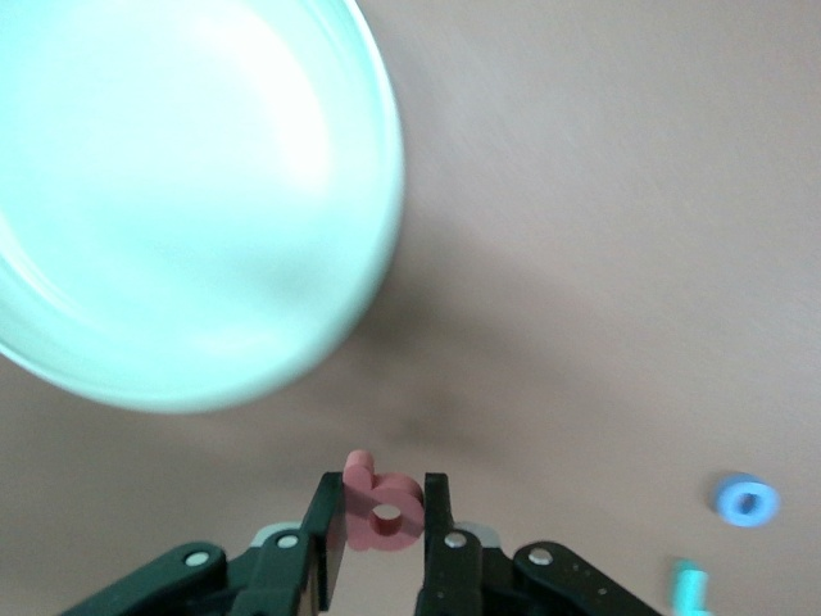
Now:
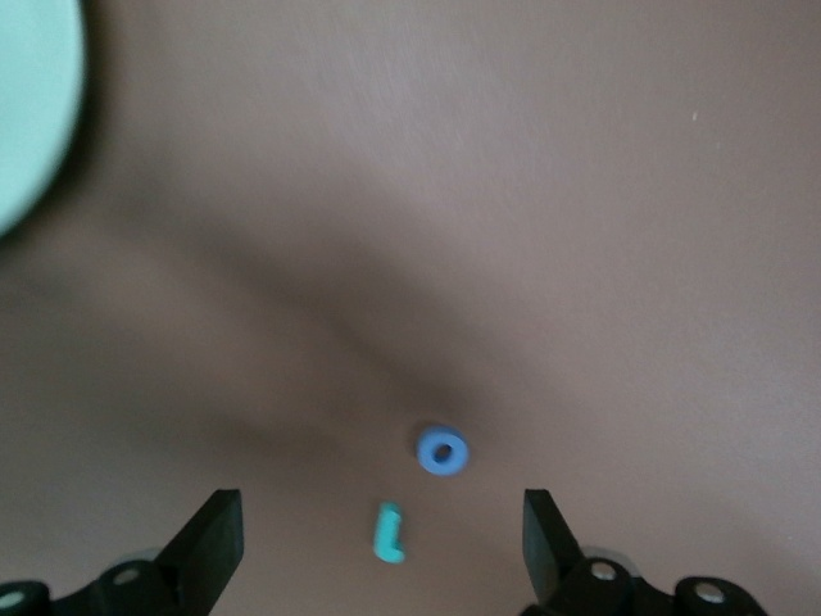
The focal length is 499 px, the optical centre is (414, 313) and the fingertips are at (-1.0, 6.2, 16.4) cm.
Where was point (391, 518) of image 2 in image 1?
[691, 577]
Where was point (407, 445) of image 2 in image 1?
[703, 498]
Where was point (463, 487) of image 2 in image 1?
[778, 537]
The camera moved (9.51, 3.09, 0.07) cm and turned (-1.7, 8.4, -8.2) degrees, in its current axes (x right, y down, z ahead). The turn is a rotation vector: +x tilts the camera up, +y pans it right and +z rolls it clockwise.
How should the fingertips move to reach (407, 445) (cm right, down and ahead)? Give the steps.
In image 1: (703, 498)
Lens distortion: small
Without the rotation = (703, 498) rotated by (1.7, -8.4, 8.2) degrees = (585, 501)
Parallax in x = 585 - 407 = 178 px
Pixels from centre = 585 - 414 = 171 px
Depth = (focal length · move right - pixels from centre · move ahead) / parallax = (499 · 9.51 - 171 · 0.07) / 178 = (4745.49 - 11.97) / 178 = 4733.52 / 178 = 26.6 cm
Right of the camera = (x - centre x) · depth / focal length = (407 - 414) · 26.6 / 499 = -0.4 cm
Down from the camera = (y - centre y) · depth / focal length = (445 - 313) · 26.6 / 499 = 7.0 cm
Offset = (right, down, depth) - fingertips = (-0.4, 7.0, 26.6) - (-1.0, 6.2, 16.4) = (0.6, 0.8, 10.2) cm
Between the fingers? no
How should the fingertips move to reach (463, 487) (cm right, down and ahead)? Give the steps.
In image 1: (778, 537)
Lens distortion: small
Without the rotation = (778, 537) rotated by (1.7, -8.4, 8.2) degrees = (642, 542)
Parallax in x = 642 - 463 = 179 px
Pixels from centre = 642 - 414 = 228 px
Depth = (focal length · move right - pixels from centre · move ahead) / parallax = (499 · 9.51 - 228 · 0.07) / 179 = (4745.49 - 15.96) / 179 = 4729.53 / 179 = 26.4 cm
Right of the camera = (x - centre x) · depth / focal length = (463 - 414) · 26.4 / 499 = 2.6 cm
Down from the camera = (y - centre y) · depth / focal length = (487 - 313) · 26.4 / 499 = 9.2 cm
Offset = (right, down, depth) - fingertips = (2.6, 9.2, 26.4) - (-1.0, 6.2, 16.4) = (3.6, 3.0, 10.0) cm
Between the fingers? no
